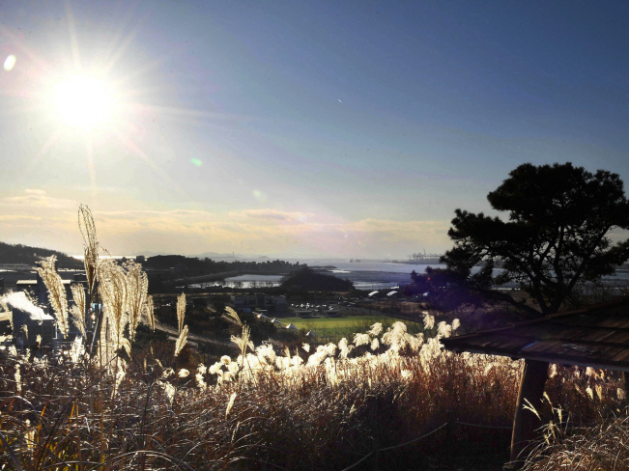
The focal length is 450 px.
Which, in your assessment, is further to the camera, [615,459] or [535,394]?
[535,394]

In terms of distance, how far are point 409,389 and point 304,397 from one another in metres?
1.75

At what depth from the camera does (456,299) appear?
17.1m

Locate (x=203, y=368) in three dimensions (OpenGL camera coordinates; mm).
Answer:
(-1613, -1932, -6472)

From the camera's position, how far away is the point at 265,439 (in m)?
3.98

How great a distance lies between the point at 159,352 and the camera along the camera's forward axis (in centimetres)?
599

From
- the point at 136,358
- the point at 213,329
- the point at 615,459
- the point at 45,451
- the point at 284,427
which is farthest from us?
the point at 213,329

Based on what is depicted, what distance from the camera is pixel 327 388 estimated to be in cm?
537

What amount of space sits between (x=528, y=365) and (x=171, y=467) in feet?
11.9

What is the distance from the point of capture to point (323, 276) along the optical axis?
1910 inches

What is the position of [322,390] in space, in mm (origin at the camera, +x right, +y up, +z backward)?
(90, -1826, -5258)

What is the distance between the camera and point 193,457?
3.10 m

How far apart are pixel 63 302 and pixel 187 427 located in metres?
1.36

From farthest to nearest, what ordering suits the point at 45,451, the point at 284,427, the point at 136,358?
the point at 136,358 → the point at 284,427 → the point at 45,451

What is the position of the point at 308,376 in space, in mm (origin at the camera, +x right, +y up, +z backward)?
(-78, -1893, -5971)

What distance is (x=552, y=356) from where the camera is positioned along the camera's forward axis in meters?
3.90

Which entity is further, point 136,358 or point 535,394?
point 136,358

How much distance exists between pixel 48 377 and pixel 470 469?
4466 millimetres

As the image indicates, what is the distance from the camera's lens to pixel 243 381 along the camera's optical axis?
5.03m

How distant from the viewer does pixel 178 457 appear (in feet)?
9.49

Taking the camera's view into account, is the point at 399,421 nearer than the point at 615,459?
No

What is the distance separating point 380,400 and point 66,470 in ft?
12.8

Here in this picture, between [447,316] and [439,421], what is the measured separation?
1242 centimetres
